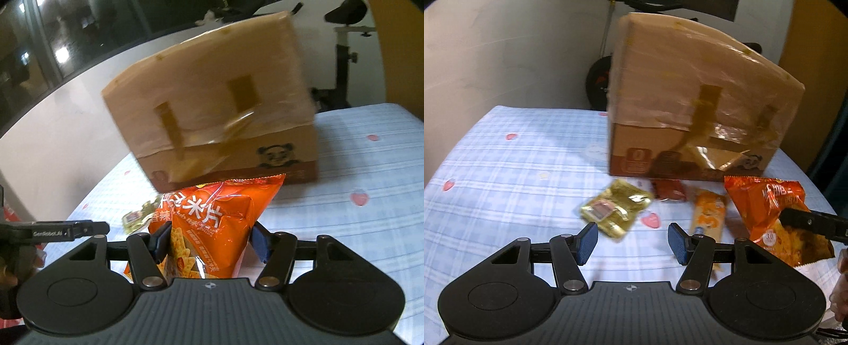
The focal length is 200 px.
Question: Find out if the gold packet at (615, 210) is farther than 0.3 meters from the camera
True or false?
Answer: false

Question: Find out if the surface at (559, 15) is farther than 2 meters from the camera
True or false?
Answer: false

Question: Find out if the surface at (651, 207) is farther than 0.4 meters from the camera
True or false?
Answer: false

